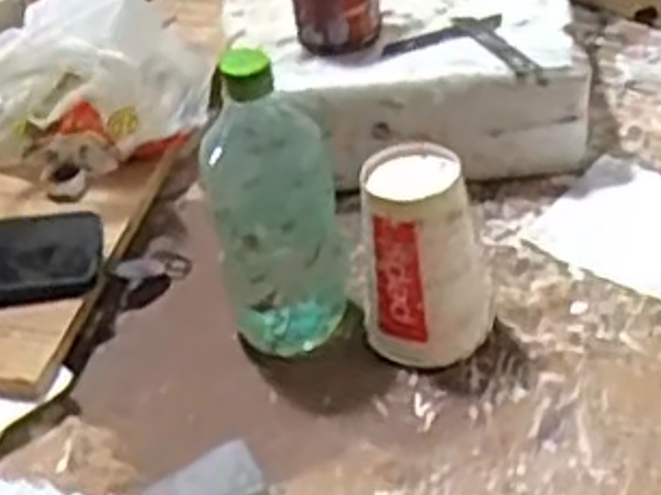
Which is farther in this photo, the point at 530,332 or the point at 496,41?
the point at 496,41

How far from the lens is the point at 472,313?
0.774 m

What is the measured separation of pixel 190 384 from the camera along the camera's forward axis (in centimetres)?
78.8

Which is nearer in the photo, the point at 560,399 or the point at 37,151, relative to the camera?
the point at 560,399

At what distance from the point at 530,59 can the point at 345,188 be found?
16.6cm

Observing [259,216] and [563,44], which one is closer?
[259,216]

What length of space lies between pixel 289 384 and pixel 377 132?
0.205m

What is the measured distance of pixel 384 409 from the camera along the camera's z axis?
30.22 inches

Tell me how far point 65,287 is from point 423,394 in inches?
9.88

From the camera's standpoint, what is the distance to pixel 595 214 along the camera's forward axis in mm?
876

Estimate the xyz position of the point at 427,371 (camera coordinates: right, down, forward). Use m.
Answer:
(0.061, 0.077, 0.785)

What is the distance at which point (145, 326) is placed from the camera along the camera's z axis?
33.52 inches

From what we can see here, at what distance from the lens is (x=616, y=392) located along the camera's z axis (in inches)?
29.55

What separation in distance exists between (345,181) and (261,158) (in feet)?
0.627

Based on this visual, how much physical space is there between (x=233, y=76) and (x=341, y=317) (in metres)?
0.193

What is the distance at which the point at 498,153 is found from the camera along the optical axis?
903mm

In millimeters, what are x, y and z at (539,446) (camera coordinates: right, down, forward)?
(122, 115, 729)

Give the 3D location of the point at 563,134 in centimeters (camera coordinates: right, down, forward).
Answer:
(17.0, -8.2, 89.5)

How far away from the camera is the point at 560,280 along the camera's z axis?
83.2cm

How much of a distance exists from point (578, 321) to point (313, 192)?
0.639 ft

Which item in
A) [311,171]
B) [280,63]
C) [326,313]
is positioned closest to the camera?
[311,171]

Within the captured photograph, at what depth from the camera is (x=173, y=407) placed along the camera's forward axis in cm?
77.7

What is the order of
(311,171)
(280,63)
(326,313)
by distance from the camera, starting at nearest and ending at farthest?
(311,171), (326,313), (280,63)
